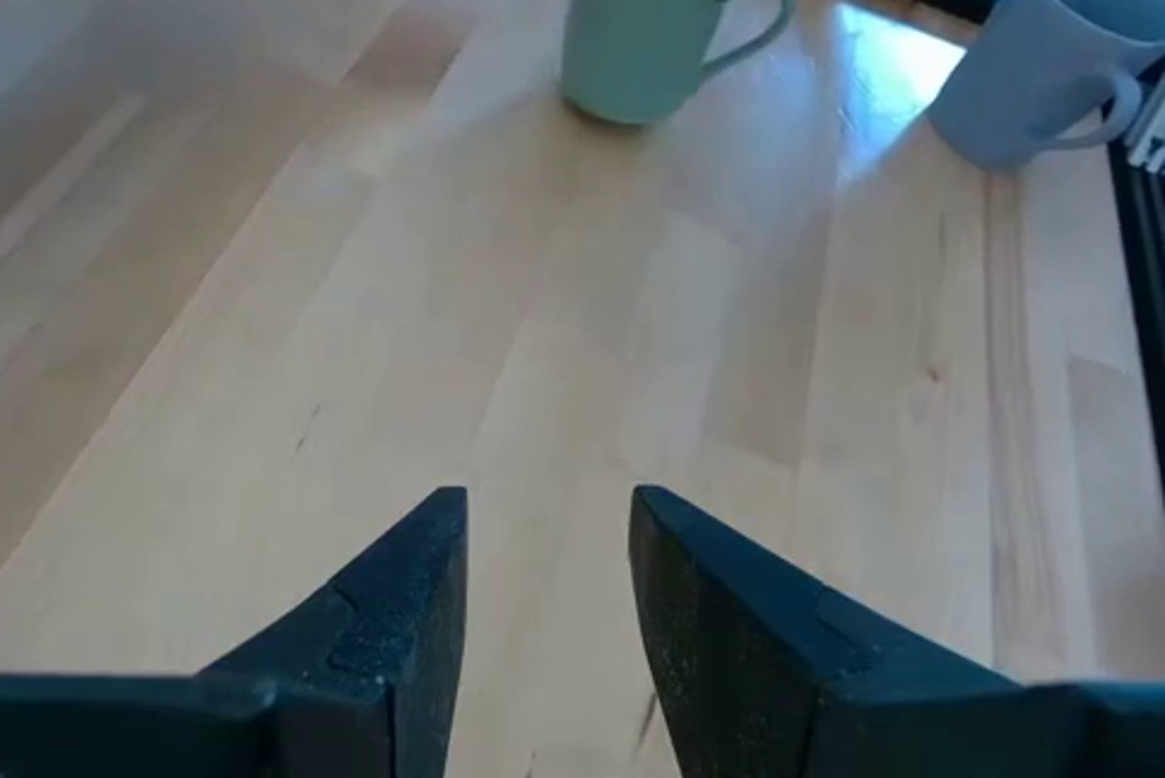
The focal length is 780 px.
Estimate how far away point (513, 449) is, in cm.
33.8
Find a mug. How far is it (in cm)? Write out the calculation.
Location: (1084, 22)
Edge pixels: (985, 21), (1132, 118)
Size in pixels = √((1132 − 985)² + (118 − 21)²) = 176 px
Physical size ≈ 9.7 cm
Depth = focal length × physical size / size in pixels = 780 × 9.7 / 176 = 43.0 cm
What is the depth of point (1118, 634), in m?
0.344
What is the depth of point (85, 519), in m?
0.292
